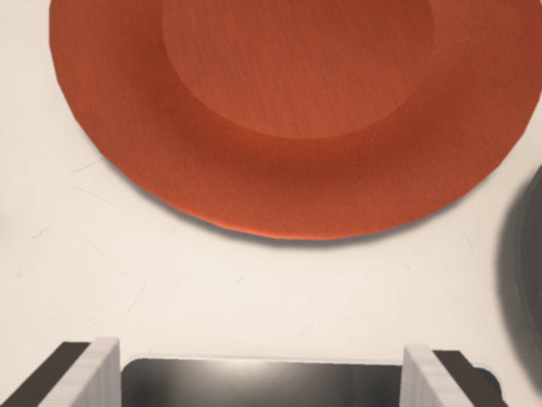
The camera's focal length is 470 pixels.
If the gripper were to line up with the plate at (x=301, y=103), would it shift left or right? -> I'm going with right.
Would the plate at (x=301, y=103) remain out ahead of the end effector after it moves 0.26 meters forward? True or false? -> false
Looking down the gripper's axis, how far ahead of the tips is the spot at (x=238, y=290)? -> I'd say 0.085 meters.
